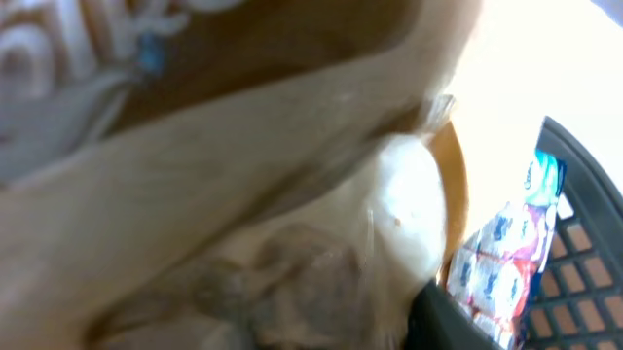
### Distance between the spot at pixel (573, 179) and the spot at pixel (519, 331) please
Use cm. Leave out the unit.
16.7

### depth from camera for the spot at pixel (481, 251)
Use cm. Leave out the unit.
30.3

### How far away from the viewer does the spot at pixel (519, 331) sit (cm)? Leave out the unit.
29.4

